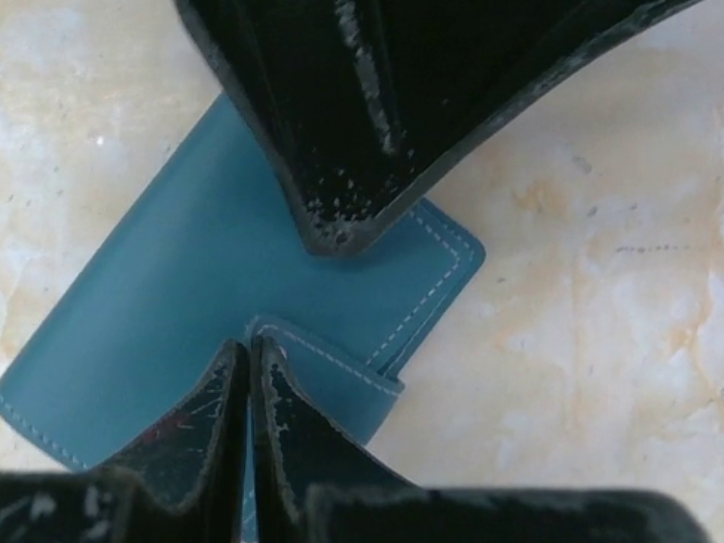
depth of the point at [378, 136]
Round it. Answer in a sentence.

It's roughly 12 cm from the lens.

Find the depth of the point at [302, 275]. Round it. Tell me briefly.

Depth: 16 cm.

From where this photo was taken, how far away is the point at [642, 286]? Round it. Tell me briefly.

Maybe 19 cm.

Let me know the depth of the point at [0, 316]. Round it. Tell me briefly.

Maybe 15 cm.

